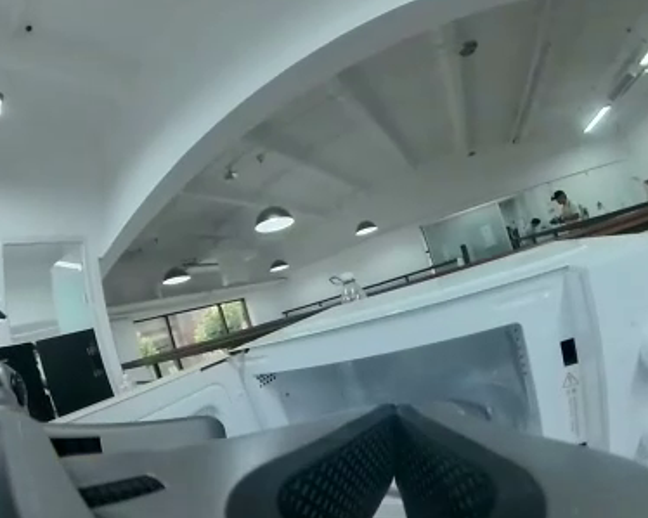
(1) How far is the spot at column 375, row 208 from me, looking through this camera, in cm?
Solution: 510.0
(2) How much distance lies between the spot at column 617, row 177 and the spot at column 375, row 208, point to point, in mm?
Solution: 4854
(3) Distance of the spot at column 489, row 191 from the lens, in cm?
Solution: 406.2
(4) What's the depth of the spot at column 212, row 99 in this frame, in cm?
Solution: 150.9
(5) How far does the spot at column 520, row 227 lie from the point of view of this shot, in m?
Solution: 3.731
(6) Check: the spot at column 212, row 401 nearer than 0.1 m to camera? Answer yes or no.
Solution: No.
